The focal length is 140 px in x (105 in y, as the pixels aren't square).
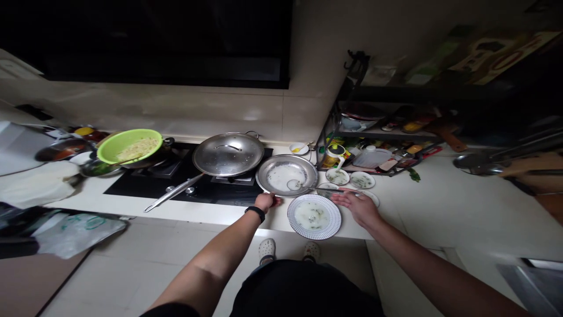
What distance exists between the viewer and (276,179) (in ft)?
2.317

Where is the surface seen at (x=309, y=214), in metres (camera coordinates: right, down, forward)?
(0.123, 0.301, 0.557)

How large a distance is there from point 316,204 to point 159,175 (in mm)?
832

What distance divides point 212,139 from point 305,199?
0.578m

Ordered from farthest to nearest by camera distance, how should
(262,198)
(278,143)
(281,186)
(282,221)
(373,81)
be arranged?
(278,143), (281,186), (282,221), (262,198), (373,81)

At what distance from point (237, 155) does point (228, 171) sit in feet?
0.352

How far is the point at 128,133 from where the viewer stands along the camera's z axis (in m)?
0.632

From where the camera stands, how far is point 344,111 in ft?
1.504

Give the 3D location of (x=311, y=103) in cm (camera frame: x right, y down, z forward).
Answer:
(22.0, -51.2, 94.5)

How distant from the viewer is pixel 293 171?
73.4cm

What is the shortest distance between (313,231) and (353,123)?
21.71 inches

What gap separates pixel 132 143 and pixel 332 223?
3.527 ft

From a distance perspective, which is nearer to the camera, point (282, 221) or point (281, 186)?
point (282, 221)

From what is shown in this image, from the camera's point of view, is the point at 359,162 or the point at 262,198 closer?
the point at 262,198

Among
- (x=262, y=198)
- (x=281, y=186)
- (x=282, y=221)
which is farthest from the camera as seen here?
(x=281, y=186)

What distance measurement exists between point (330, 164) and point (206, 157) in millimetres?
616

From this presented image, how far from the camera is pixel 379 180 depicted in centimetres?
71.9

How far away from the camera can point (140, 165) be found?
26.43 inches

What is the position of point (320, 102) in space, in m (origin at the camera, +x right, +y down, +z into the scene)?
(0.271, -0.493, 0.905)

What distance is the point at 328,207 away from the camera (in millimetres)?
573

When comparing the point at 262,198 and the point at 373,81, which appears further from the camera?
the point at 262,198

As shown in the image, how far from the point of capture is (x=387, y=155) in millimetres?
637

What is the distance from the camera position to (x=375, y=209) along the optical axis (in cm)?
35.4
